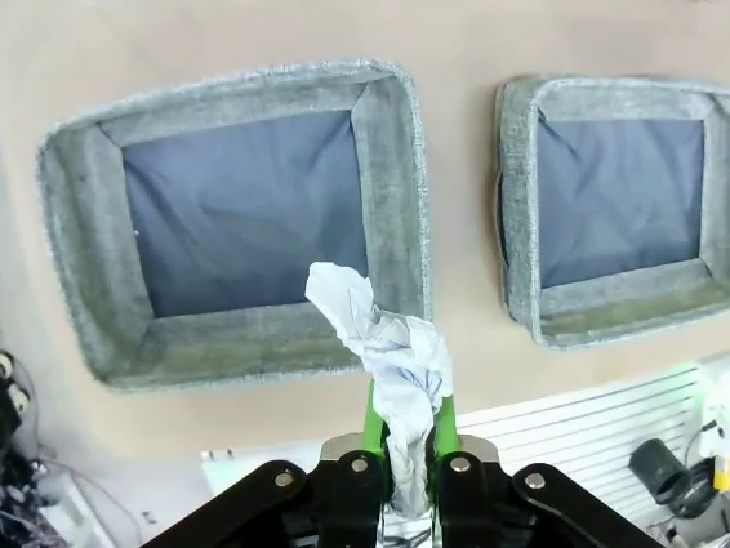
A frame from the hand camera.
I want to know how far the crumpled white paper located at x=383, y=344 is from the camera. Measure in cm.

about 12.9 cm

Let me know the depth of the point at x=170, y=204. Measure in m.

about 0.382 m

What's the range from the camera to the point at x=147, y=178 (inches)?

about 14.7 in

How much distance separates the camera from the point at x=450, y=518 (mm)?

about 86 mm

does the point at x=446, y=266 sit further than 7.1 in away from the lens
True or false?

true

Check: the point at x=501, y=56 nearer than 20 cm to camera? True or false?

false

